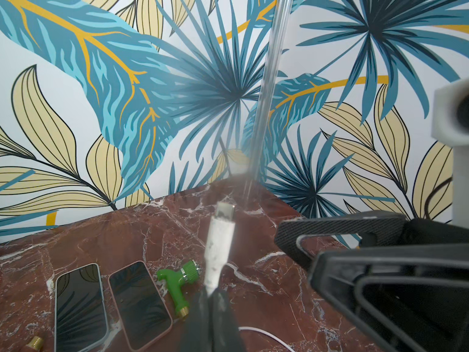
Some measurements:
The pink case at <138, 303>: how long (metres)? Return JSON.
Answer: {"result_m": 0.144}
how far between the green hose fitting at <179, 281> and the light case at <80, 307>
[metres] Return JSON.
Answer: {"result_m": 0.175}
